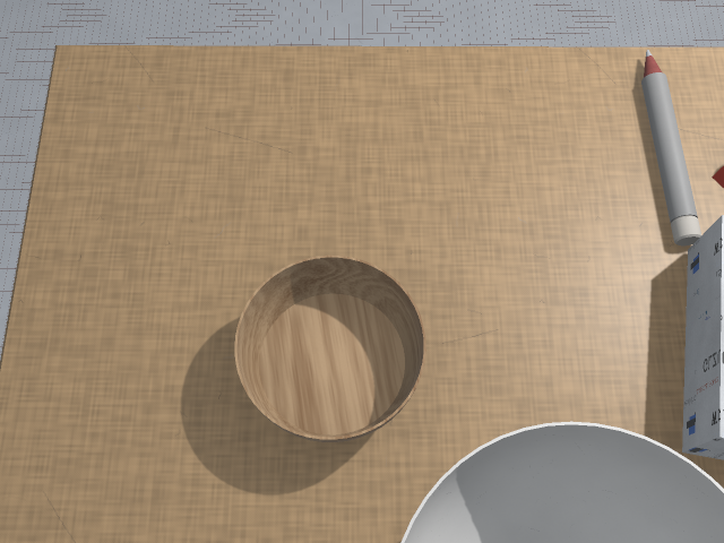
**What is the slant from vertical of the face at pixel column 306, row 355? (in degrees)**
90°

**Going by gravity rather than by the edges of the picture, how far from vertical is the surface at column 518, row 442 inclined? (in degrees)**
11°

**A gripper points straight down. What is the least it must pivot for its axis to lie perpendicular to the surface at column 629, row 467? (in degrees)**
70°

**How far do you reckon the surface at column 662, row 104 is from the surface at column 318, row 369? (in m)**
0.245 m

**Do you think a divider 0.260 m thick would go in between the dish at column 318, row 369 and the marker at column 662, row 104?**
no

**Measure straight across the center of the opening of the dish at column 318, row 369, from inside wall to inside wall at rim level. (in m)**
0.087 m

